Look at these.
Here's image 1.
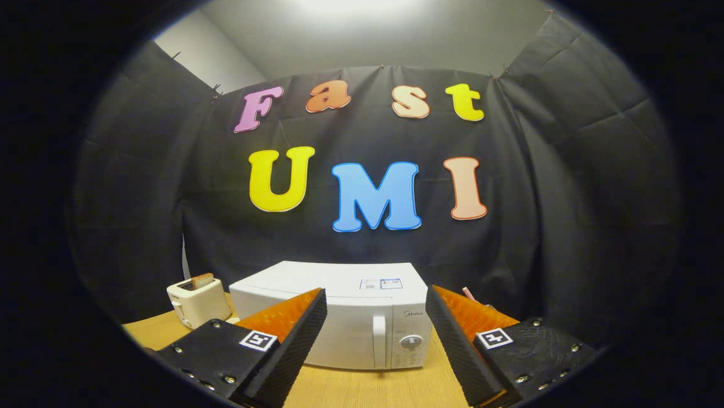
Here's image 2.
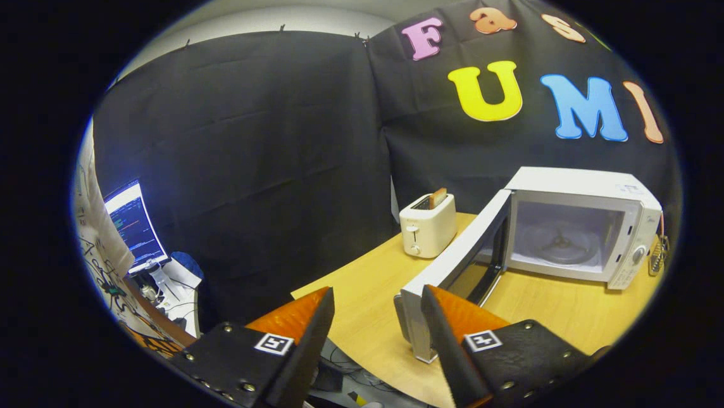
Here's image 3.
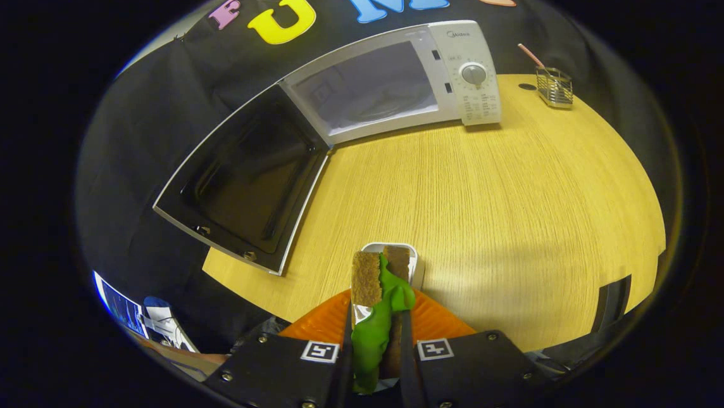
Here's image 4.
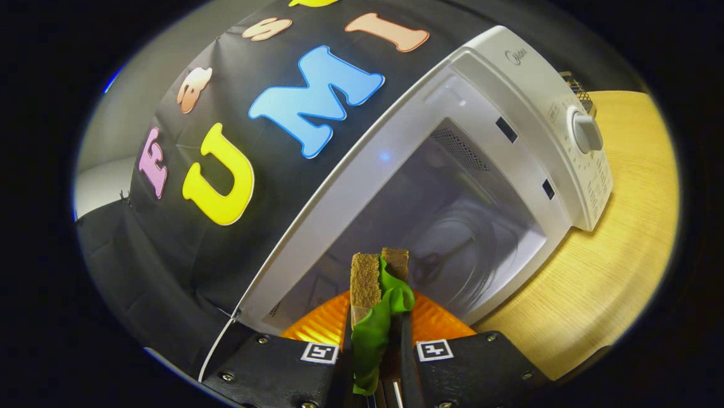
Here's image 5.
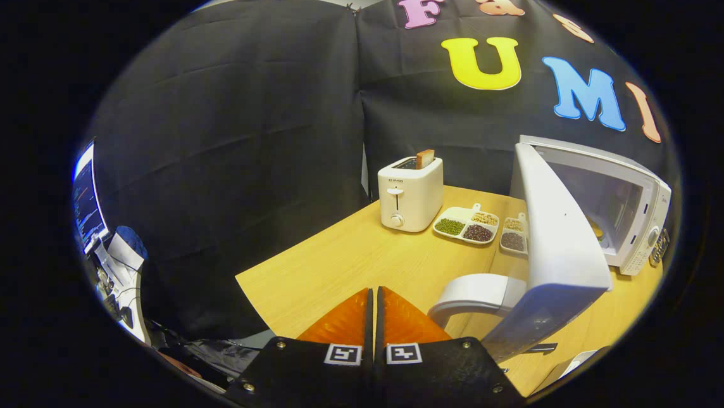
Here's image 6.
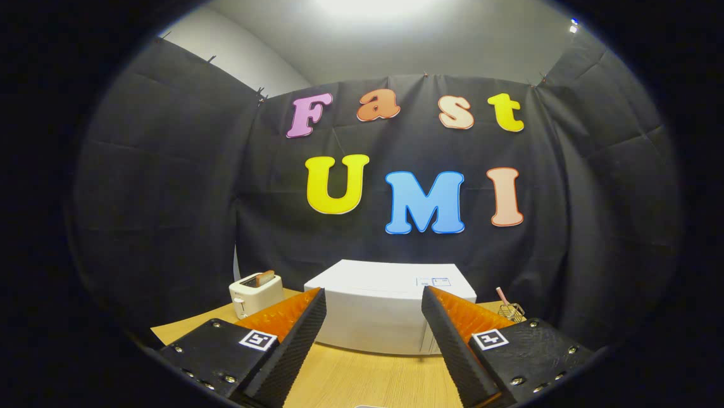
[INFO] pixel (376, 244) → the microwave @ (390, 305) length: 49.4 cm
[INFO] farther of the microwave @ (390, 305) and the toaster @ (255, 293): The toaster
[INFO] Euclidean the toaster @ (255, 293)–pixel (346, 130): 91.2 cm
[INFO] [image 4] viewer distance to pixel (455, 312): 17.3 cm
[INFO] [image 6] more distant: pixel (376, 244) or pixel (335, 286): Pixel (376, 244)
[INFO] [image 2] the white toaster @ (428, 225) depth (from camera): 53.5 cm
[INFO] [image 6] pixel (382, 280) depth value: 47.3 cm
